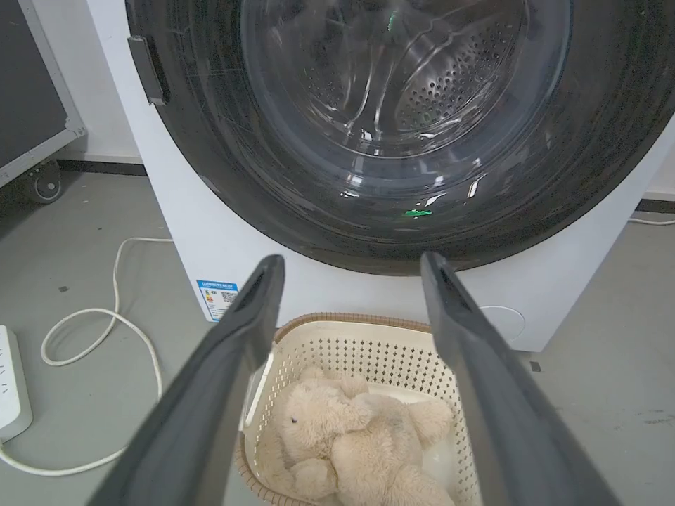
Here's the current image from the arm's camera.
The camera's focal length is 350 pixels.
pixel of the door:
(617, 140)
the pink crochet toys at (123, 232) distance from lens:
no pink crochet toys in this image
